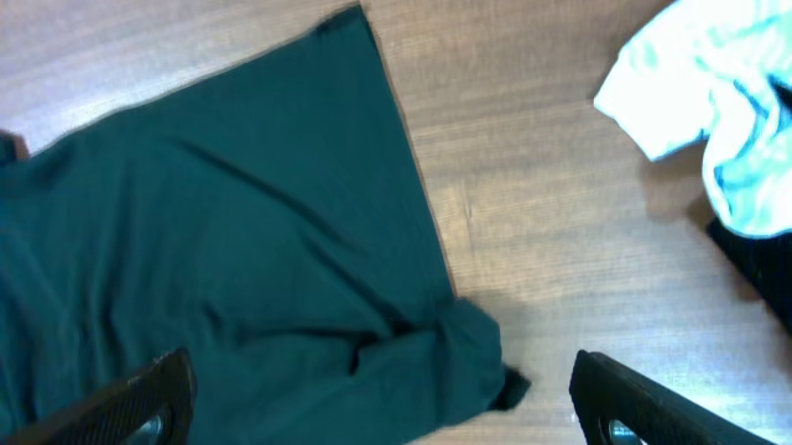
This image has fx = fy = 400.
- the fabric at (218, 229) lateral displacement from the fingertips (mm): left: 152
- the cloth at (699, 74) lateral displacement from the fingertips (mm): right: 185
- the cloth at (699, 74) height off gripper centerline, wrist view (mm): up: 52
- TCP approach offset of the fabric at (218, 229) (mm): 240
- forward distance from the gripper tips along the gripper's axis to the cloth at (699, 74) (mm): 185
